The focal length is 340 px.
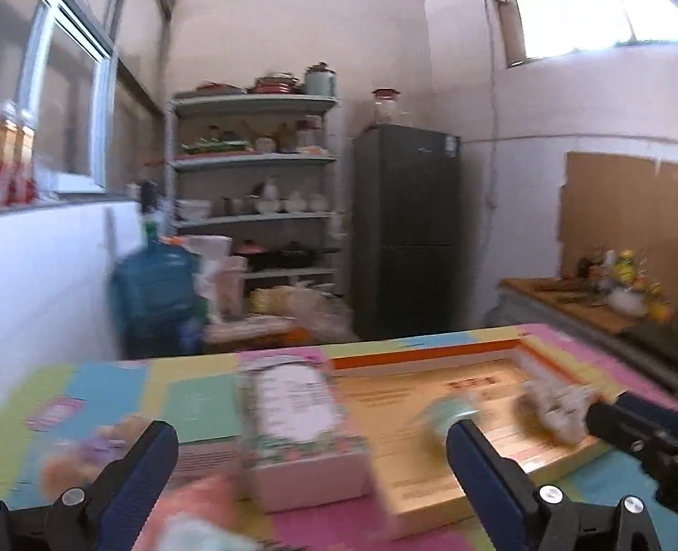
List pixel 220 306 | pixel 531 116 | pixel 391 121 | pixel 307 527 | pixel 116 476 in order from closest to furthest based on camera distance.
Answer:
pixel 116 476
pixel 307 527
pixel 220 306
pixel 531 116
pixel 391 121

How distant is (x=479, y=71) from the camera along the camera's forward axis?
1873 mm

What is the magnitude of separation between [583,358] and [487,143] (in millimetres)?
1881

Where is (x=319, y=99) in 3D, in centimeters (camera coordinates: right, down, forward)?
(-9.6, -106.6, 184.4)

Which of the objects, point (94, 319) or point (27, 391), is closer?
point (27, 391)

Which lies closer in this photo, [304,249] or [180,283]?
[180,283]

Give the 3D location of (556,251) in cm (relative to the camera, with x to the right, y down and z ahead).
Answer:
(114.9, -16.8, 153.1)

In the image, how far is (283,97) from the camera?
5.896 feet

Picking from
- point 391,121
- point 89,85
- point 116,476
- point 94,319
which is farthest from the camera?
point 391,121

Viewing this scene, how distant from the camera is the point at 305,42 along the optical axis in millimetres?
2052

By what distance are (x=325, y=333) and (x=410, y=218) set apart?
110.1cm

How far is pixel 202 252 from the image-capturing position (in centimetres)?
126.2

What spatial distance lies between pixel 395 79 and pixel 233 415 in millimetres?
2714

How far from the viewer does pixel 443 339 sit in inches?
21.08

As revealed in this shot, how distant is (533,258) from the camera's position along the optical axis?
5.556 feet

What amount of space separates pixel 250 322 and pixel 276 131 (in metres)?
1.582

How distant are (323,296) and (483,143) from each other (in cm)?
162.2

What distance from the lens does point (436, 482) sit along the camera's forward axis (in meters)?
0.231

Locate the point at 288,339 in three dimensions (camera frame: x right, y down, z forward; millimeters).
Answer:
(-157, 197, 1027)

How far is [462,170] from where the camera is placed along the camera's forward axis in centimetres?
221.4

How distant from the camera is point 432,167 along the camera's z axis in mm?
1913

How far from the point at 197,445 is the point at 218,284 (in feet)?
4.053

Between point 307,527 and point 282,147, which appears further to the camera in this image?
point 282,147
